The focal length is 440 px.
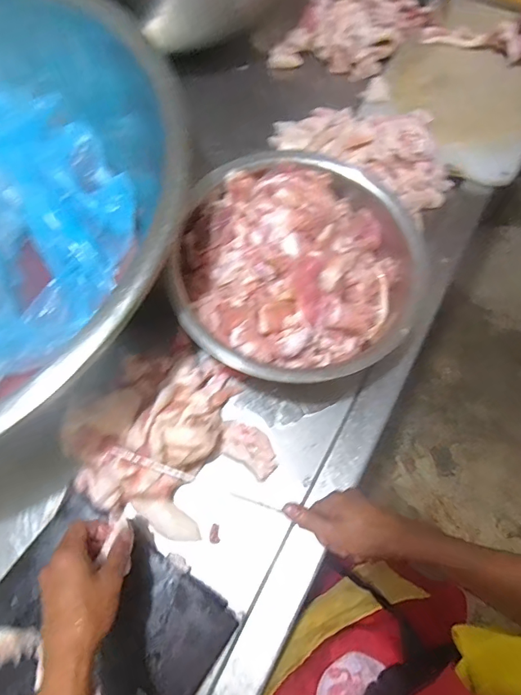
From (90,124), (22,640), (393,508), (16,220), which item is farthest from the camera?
(393,508)

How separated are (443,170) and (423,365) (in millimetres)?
926

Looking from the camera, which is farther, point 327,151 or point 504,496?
point 504,496

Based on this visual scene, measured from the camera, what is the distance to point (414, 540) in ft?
1.426

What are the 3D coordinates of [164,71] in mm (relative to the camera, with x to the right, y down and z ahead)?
(-121, -347, 551)

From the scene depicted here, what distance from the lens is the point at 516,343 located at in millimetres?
1690

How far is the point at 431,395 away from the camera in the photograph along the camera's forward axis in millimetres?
1531

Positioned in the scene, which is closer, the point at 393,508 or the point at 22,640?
the point at 22,640

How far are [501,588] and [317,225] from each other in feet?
1.463

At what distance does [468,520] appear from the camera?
1391mm

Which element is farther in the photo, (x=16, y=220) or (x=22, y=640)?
(x=16, y=220)

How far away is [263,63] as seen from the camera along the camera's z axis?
0.876 metres

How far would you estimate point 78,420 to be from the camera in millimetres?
564

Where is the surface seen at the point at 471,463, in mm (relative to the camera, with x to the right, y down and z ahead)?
(707, 388, 1466)

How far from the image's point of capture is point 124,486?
53.7 cm

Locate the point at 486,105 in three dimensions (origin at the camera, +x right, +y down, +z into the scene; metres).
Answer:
(0.466, -0.497, 0.899)

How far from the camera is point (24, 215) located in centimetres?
64.9

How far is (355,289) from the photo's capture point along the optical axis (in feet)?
1.924

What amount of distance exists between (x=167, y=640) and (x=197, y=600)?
5.0cm

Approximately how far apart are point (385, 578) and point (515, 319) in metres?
1.543

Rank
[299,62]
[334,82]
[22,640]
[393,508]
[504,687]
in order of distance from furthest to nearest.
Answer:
[393,508] → [334,82] → [299,62] → [22,640] → [504,687]

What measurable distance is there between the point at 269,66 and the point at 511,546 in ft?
4.885

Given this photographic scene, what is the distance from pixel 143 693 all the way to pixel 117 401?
1.067 ft
